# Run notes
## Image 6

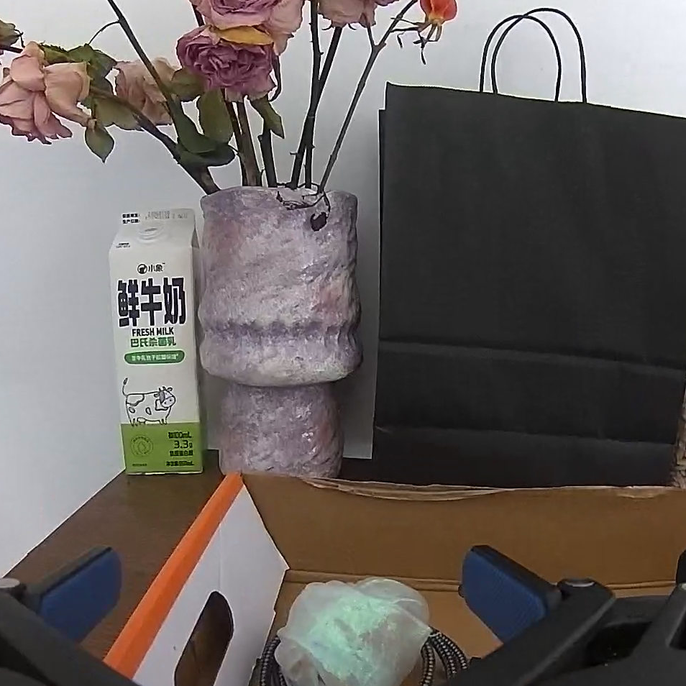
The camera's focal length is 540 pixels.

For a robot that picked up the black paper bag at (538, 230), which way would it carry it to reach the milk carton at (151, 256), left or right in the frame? left
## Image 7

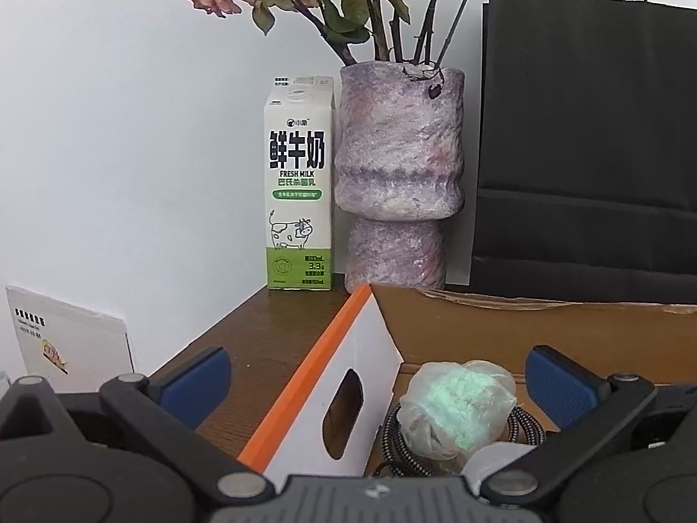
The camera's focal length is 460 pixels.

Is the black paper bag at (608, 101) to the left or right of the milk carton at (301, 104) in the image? right
